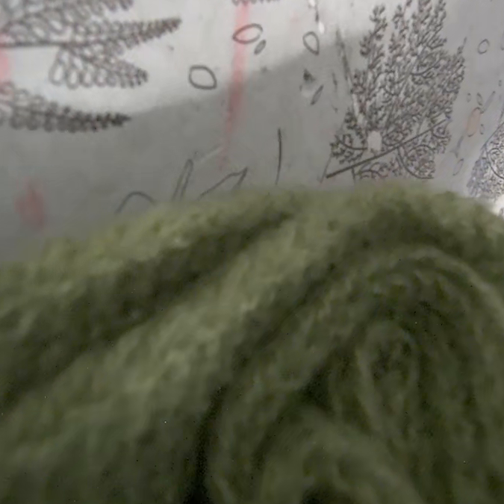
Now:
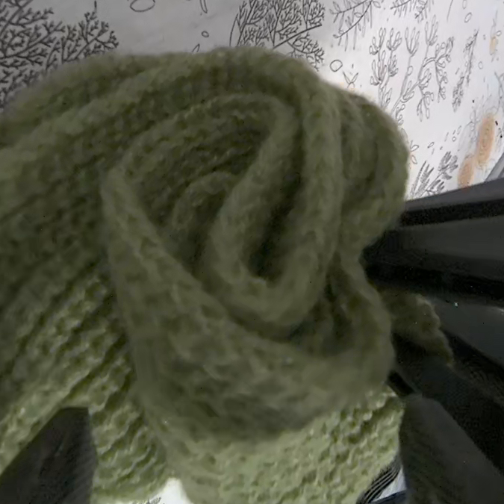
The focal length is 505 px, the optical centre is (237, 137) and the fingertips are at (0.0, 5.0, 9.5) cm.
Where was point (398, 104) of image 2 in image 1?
out of view
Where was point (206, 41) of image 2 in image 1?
[498, 89]
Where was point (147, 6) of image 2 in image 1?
[484, 49]
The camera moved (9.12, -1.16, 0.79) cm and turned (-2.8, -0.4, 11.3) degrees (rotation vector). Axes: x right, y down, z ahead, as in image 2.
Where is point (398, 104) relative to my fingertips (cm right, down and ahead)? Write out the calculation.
In image 1: out of view, so can't triangulate
Depth by eye ≈ 26.4 cm
Right of the camera = (x - centre x) × depth / focal length = (398 - 237) × 26.4 / 505 = 8.4 cm
Down from the camera = (y - centre y) × depth / focal length = (104 - 137) × 26.4 / 505 = -1.7 cm
From the fingertips = (right, down, depth) - fingertips = (8.4, -1.7, 26.4) - (0.0, 5.0, 9.5) = (8.4, -6.7, 16.9) cm
Is that point where the fingertips would close? no
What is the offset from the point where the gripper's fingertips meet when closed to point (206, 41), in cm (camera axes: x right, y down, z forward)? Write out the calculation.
In image 1: (498, 89)
Lens distortion: small
Without the rotation = (498, 89) rotated by (2.8, 0.4, -11.3) degrees = (488, 13)
Shift in x = 488 - 206 = 282 px
Pixels from centre = 488 - 237 = 251 px
Depth = (focal length × move right - pixels from centre × move ahead) / shift = (505 × 9.12 - 251 × 0.79) / 282 = (4605.6 - 198.29) / 282 = 4407.31 / 282 = 15.6 cm
Right of the camera ≈ -1.0 cm
Down from the camera ≈ -2.8 cm
From the fingertips = (right, down, depth) - fingertips = (-1.0, -2.8, 15.6) - (0.0, 5.0, 9.5) = (-1.0, -7.8, 6.1) cm
Is that point where the fingertips would close? no
